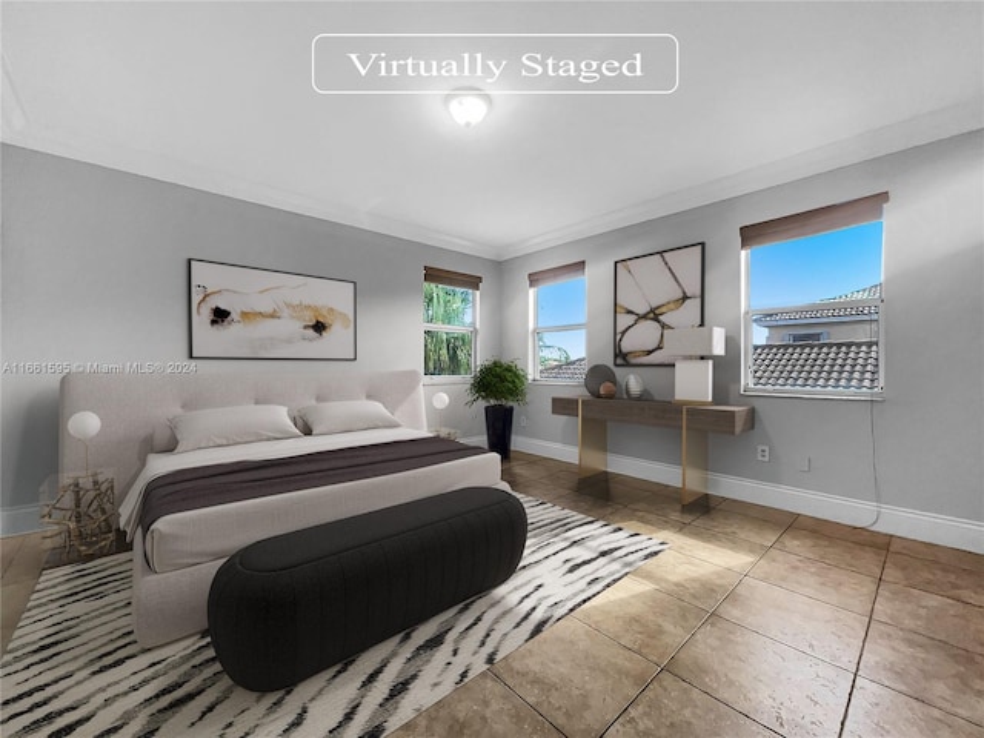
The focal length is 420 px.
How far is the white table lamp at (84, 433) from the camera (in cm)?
235.4
